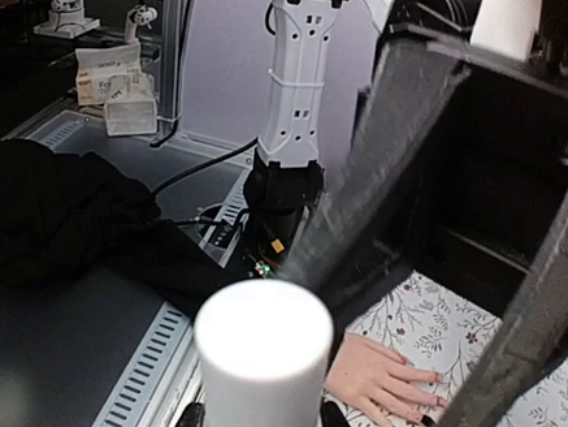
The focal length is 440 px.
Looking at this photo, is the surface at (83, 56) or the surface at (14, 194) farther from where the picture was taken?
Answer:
the surface at (83, 56)
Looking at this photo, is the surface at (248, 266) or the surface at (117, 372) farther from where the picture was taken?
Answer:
the surface at (248, 266)
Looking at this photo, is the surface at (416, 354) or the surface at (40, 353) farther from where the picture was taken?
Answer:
the surface at (416, 354)
